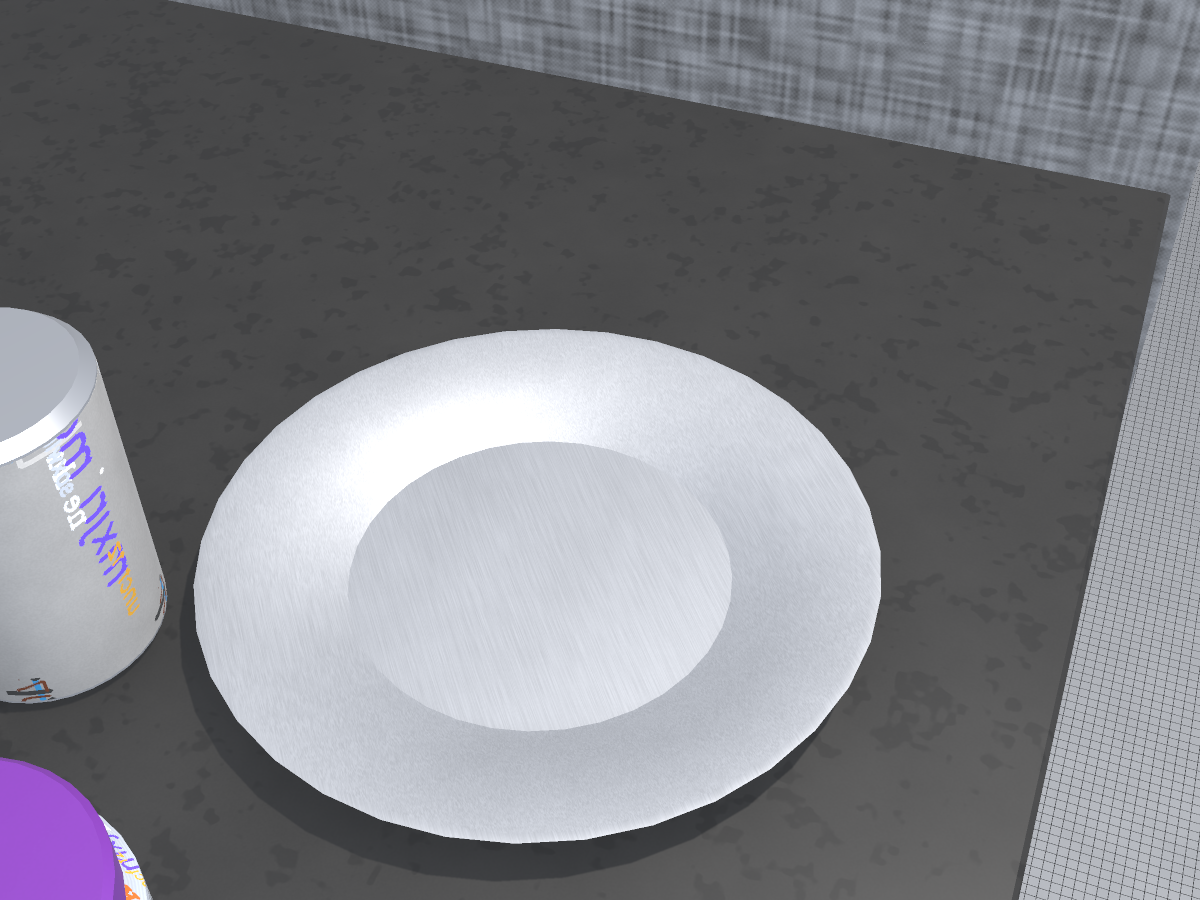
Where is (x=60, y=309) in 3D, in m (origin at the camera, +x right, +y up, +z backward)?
(-0.226, 0.059, -0.650)

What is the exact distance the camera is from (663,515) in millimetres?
555

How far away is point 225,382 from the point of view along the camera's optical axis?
61.5cm

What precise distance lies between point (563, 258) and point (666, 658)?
225 mm

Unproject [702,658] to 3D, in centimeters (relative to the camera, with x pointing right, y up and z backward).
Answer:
(3.3, -6.8, -50.8)

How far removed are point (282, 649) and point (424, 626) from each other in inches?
1.87

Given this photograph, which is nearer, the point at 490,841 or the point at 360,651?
the point at 490,841

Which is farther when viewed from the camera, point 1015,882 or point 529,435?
point 529,435

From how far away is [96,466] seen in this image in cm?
46.1

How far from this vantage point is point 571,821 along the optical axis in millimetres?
449

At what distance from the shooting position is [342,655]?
0.51 meters

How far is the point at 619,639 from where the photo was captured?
1.687 feet

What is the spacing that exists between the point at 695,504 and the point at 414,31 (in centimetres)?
42.0

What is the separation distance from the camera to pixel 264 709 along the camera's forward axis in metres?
0.48

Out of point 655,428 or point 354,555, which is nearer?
point 354,555

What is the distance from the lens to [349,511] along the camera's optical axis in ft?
1.82

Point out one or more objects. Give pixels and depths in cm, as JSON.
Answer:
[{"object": "plate", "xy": [537, 586], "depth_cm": 53.1}]

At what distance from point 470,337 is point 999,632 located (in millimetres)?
228
